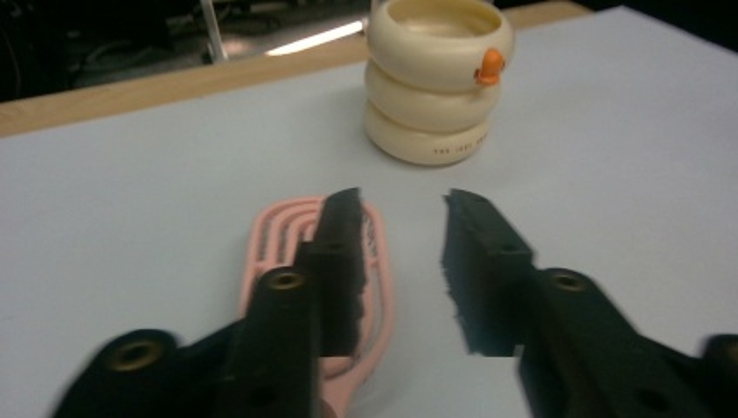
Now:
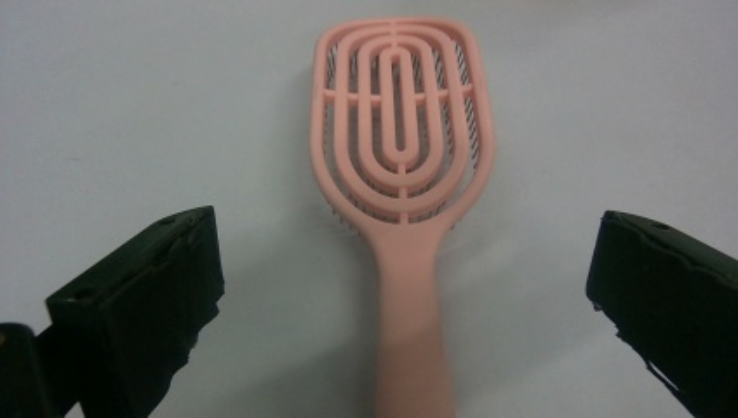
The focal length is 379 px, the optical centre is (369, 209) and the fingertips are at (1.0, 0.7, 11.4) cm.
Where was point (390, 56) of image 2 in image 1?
[313, 231]
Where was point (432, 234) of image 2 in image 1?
[343, 390]
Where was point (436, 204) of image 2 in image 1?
[348, 361]
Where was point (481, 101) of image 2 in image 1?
[384, 270]
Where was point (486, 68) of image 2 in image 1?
[389, 242]
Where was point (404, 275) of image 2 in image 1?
out of view
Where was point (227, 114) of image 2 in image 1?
[171, 272]
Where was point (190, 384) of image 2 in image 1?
out of view
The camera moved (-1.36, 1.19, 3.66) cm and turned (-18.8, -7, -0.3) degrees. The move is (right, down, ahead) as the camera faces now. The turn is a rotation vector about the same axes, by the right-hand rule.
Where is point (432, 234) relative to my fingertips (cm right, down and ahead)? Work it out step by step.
In image 1: (343, 390)
Lens distortion: small
With the camera's turn undone = (343, 390) rotated by (18.8, 7, 0.3) degrees = (389, 253)
Disparity in x = 389 - 432 = -43 px
Pixels from centre = 389 - 369 = 20 px
Depth = (focal length * move right - pixels from centre * move ahead) / disparity = (379 * (-1.36) - 20 * 3.66) / (-43) = (-515.44 - 73.2) / (-43) = -588.64 / (-43) = 13.7 cm
Right of the camera = (x - centre x) * depth / focal length = (432 - 369) * 13.7 / 379 = 2.3 cm
Down from the camera = (y - centre y) * depth / focal length = (234 - 209) * 13.7 / 379 = 0.9 cm
Offset = (right, down, depth) - fingertips = (2.3, 0.9, 13.7) - (1.0, 0.7, 11.4) = (1.3, 0.2, 2.3) cm
Would closing now pinch that exact spot? no
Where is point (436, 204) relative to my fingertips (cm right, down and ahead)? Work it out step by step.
In image 1: (348, 361)
Lens distortion: small
With the camera's turn undone = (348, 361) rotated by (18.8, 7, 0.3) degrees = (394, 229)
Disparity in x = 394 - 436 = -42 px
Pixels from centre = 394 - 369 = 25 px
Depth = (focal length * move right - pixels from centre * move ahead) / disparity = (379 * (-1.36) - 25 * 3.66) / (-42) = (-515.44 - 91.5) / (-42) = -606.94 / (-42) = 14.5 cm
Right of the camera = (x - centre x) * depth / focal length = (436 - 369) * 14.5 / 379 = 2.6 cm
Down from the camera = (y - centre y) * depth / focal length = (204 - 209) * 14.5 / 379 = -0.2 cm
Offset = (right, down, depth) - fingertips = (2.6, -0.2, 14.5) - (1.0, 0.7, 11.4) = (1.6, -0.9, 3.1) cm
Would closing now pinch that exact spot? no
